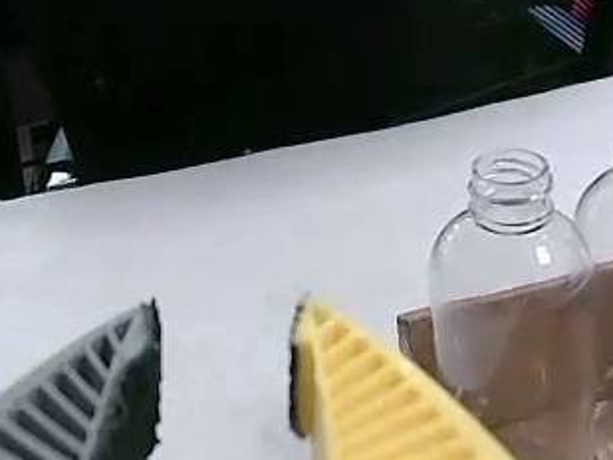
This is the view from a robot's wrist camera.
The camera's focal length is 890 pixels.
[INFO] larger camera distance pixel <104, 286> or pixel <560, 427>: pixel <104, 286>
[INFO] measured depth of pixel <381, 230> (cm): 41.0
[INFO] pixel <213, 379> depth value (cm): 34.1
[INFO] pixel <36, 131> distance to camera (cm): 199.5
